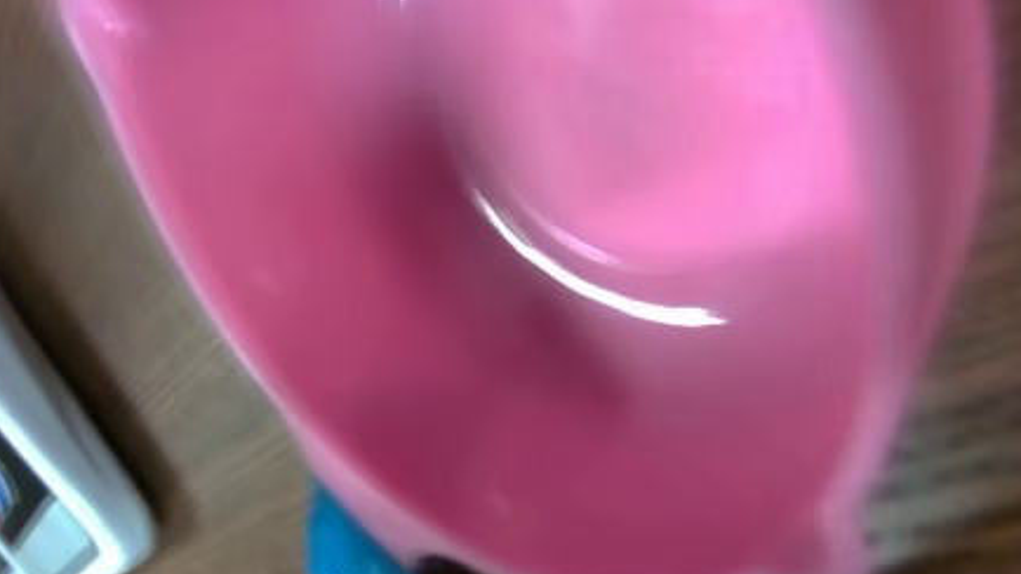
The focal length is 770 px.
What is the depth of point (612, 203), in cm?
8.4
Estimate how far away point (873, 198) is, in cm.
7.0
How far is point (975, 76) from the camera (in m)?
0.063
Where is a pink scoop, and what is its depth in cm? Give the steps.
Location: (563, 196)
Opposite edges: (196, 287), (949, 287)
Span in the image = 949 − 196 = 753 px
True span ≈ 7.8 cm
Distance from the camera = focal length × true span / span in the image = 770 × 7.8 / 753 = 8.0 cm
